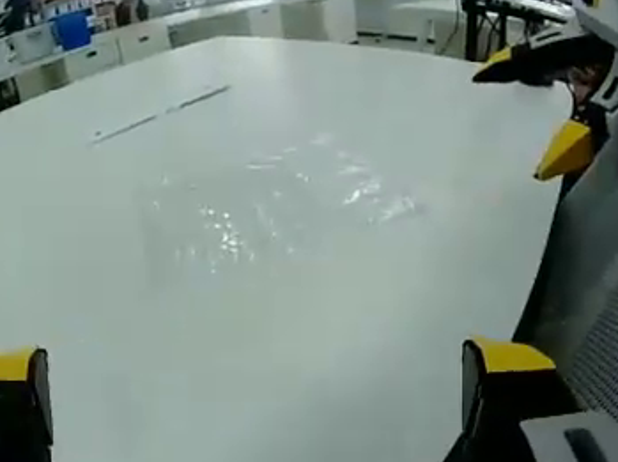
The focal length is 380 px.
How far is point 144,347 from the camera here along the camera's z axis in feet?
0.75

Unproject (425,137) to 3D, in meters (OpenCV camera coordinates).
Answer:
(0.152, -0.115, 0.454)

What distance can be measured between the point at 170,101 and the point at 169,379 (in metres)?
0.58

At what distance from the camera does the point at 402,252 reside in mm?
294

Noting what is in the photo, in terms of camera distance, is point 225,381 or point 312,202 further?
point 312,202

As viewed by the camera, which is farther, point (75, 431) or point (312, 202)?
point (312, 202)

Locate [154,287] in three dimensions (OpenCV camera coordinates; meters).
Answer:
(-0.118, 0.047, 0.273)

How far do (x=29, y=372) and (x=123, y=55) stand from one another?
2539mm

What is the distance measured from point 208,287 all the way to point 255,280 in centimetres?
3.6

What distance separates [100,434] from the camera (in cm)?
17.3

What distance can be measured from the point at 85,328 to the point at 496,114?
0.58 m

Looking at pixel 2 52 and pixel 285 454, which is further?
pixel 2 52

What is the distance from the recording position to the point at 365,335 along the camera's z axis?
23.5 centimetres

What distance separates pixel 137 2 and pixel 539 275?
13.024 feet

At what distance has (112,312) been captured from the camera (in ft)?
0.82

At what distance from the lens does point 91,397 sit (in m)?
0.19

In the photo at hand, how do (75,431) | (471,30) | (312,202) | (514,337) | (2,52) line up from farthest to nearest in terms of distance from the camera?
1. (2,52)
2. (471,30)
3. (312,202)
4. (514,337)
5. (75,431)

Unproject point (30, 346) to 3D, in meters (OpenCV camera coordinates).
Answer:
(-0.202, 0.096, 0.216)

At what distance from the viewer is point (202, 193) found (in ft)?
1.24

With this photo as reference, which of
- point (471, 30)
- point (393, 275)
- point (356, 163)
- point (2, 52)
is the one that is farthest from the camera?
point (2, 52)

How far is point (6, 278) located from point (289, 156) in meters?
0.34

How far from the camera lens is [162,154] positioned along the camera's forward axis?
461 millimetres

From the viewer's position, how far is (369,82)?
0.66 m
